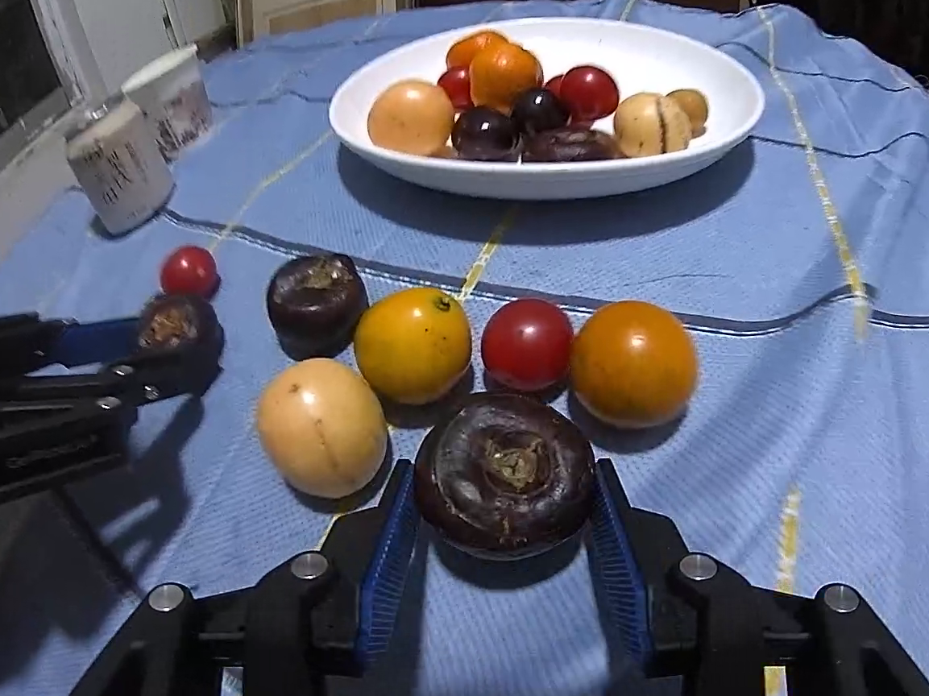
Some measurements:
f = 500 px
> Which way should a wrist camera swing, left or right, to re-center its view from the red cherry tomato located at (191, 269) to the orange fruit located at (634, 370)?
Right
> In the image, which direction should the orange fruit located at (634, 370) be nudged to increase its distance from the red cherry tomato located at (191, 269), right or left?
Right
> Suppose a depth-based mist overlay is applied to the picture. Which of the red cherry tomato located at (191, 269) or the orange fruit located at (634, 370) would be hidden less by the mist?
The orange fruit
